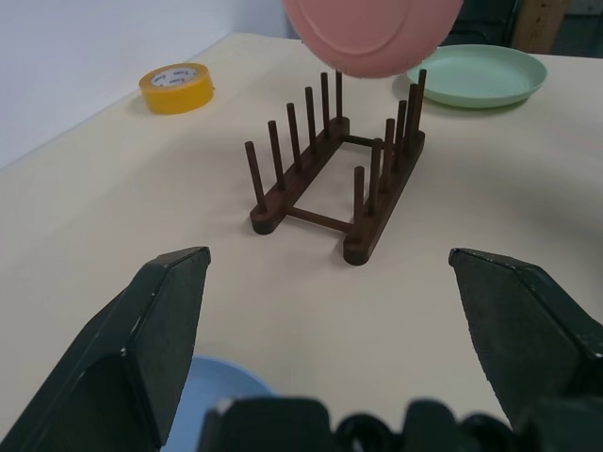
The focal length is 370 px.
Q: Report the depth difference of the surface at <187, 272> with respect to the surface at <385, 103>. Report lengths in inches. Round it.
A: -16 in.
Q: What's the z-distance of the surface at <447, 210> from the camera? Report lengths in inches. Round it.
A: 13 in.
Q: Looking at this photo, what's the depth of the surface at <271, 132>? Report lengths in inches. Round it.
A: 13 in.
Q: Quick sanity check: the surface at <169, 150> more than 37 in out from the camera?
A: Nope.
